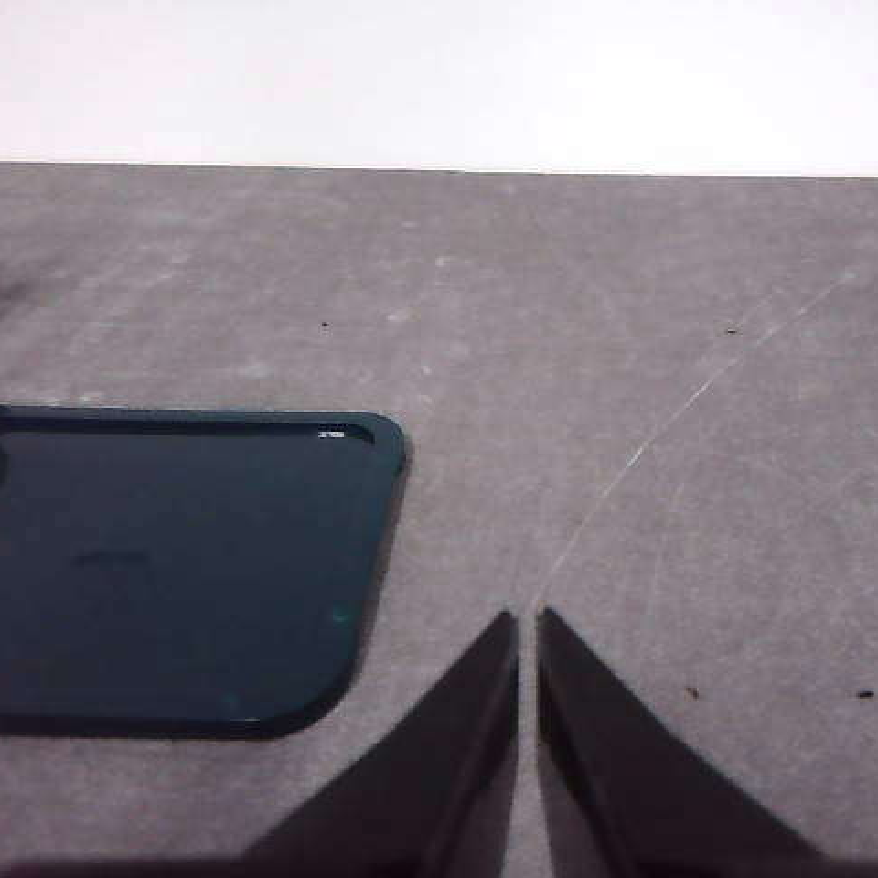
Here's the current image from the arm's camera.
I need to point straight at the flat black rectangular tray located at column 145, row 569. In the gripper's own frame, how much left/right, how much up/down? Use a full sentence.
The alignment correction needed for the flat black rectangular tray located at column 145, row 569 in the tool frame is 13.4 cm to the left and 7.8 cm down.

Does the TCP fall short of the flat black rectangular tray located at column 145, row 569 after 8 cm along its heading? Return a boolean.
true

